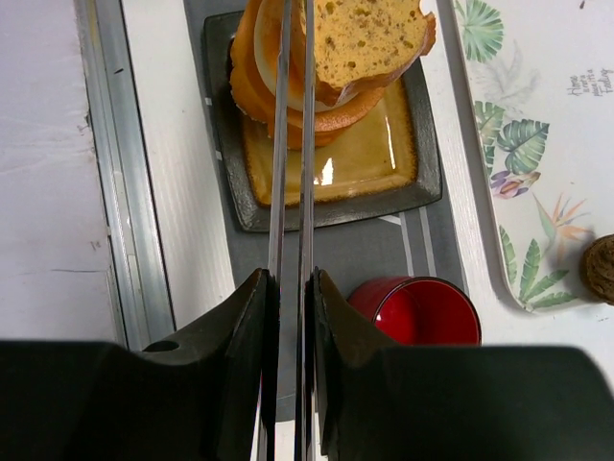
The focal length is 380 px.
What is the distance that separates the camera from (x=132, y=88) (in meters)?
0.334

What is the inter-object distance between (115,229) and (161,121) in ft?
0.336

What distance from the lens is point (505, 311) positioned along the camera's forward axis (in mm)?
381

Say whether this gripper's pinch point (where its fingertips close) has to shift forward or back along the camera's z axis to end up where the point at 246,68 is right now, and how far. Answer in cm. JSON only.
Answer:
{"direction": "forward", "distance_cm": 11.1}

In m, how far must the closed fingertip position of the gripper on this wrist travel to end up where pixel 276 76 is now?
0.146

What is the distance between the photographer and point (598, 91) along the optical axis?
0.412m

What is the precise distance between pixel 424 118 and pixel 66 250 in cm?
33.7

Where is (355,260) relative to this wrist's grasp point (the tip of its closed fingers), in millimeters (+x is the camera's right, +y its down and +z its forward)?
(51, 6, 202)

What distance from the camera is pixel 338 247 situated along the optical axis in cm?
34.9

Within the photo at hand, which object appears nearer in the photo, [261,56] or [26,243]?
[261,56]

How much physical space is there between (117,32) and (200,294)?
24.9 cm

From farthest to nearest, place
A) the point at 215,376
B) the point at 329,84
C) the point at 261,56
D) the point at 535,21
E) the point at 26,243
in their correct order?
the point at 535,21 > the point at 26,243 > the point at 261,56 > the point at 329,84 > the point at 215,376

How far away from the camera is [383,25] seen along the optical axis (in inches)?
8.32

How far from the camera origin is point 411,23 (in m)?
0.215

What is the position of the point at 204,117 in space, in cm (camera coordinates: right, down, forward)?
(-9.3, -10.8, 34.1)

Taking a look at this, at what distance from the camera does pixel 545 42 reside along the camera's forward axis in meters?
0.405

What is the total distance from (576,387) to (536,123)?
0.446 metres

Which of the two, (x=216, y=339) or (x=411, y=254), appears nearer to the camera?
(x=216, y=339)

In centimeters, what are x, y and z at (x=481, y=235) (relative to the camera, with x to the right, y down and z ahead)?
(17.8, 0.0, 38.2)

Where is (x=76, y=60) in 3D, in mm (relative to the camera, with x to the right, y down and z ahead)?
(-198, -150, 319)

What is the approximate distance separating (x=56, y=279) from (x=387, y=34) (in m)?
0.308

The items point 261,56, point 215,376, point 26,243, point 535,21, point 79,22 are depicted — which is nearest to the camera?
point 215,376

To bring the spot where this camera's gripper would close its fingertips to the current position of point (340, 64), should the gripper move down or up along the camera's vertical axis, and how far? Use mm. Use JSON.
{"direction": "up", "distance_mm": 112}

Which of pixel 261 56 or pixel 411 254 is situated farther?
pixel 411 254

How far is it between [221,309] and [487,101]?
39.2 centimetres

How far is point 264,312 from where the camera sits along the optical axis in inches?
5.22

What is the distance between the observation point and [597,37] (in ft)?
1.368
